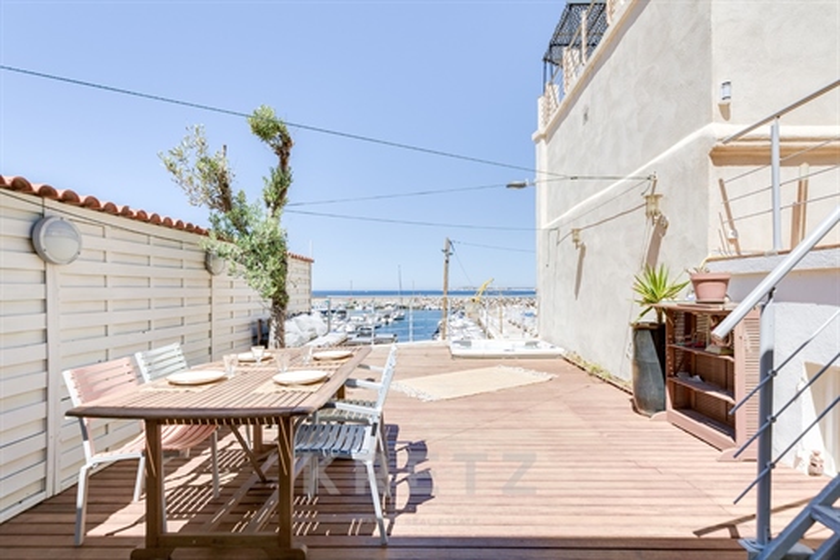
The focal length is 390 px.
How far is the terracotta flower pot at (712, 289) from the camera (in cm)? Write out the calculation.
Opposite edges: (690, 278), (730, 278)
Physical span ≈ 31.8 cm
Span in pixels = 730 - 690 = 40 px
Depth = focal length · physical span / span in pixels = 390 · 31.8 / 40 = 310.1 cm
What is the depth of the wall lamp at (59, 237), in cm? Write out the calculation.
Opposite edges: (30, 240), (81, 240)
Physical span ≈ 31.1 cm
Span in pixels = 81 - 30 = 51 px
Depth = focal length · physical span / span in pixels = 390 · 31.1 / 51 = 237.8 cm
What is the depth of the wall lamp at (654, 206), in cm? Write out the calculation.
Opposite edges: (653, 193), (653, 220)
Physical span ≈ 29.9 cm
Span in pixels = 220 - 193 = 27 px
Depth = focal length · physical span / span in pixels = 390 · 29.9 / 27 = 431.9 cm
